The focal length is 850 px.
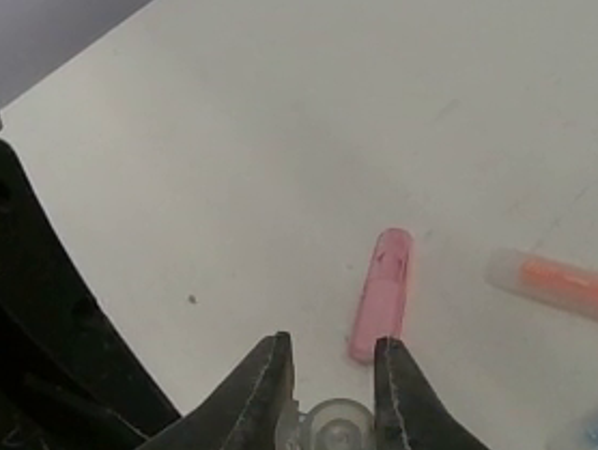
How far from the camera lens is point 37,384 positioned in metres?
0.168

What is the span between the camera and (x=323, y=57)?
23.03 inches

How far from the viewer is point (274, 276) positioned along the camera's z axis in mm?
511

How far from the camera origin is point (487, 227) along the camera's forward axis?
48.5 cm

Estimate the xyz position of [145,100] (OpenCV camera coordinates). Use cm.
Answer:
(-10.7, -8.8, 61.2)

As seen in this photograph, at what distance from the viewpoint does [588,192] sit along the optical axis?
0.477m

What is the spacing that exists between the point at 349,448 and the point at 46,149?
536 mm

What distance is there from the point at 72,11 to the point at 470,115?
0.360m

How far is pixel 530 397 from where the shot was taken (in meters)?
0.431

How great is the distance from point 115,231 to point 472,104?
0.805ft

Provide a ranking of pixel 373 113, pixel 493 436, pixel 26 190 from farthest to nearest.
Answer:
pixel 373 113, pixel 493 436, pixel 26 190

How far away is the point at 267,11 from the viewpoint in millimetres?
620

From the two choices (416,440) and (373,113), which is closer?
(416,440)

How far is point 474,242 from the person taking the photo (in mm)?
483

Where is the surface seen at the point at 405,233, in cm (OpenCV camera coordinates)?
(6.3, 0.5, 49.0)

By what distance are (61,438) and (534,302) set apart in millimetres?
334

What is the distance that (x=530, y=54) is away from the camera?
1.760 feet

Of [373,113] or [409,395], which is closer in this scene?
[409,395]

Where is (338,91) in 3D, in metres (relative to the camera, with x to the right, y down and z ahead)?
(0.027, -0.088, 0.566)

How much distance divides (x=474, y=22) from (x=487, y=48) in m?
0.025

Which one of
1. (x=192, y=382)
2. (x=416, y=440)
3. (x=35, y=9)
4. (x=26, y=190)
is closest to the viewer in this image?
(x=416, y=440)

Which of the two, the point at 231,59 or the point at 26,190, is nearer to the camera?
the point at 26,190

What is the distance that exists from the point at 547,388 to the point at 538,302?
5.0 cm
